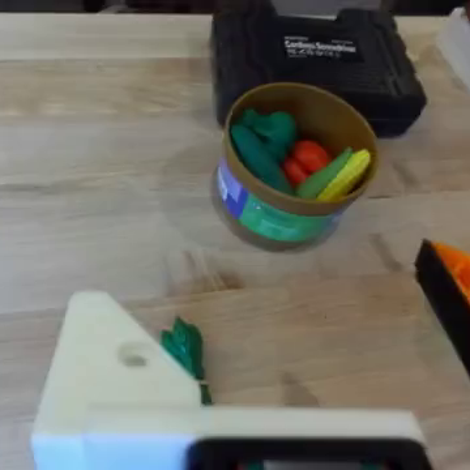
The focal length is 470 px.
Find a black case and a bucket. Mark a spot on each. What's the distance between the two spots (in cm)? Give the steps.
Black case: at (341, 54), depth ≈ 54.2 cm
Bucket: at (281, 221), depth ≈ 41.4 cm
Difference across the image ≈ 21.6 cm
Depth difference = 54.2 − 41.4 = 12.8 cm
Total distance = √(difference across the image² + depth difference²) = √(21.6² + 12.8²) = 25.1 cm
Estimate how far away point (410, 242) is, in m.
0.50
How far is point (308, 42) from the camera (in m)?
0.54
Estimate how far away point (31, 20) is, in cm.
59.9
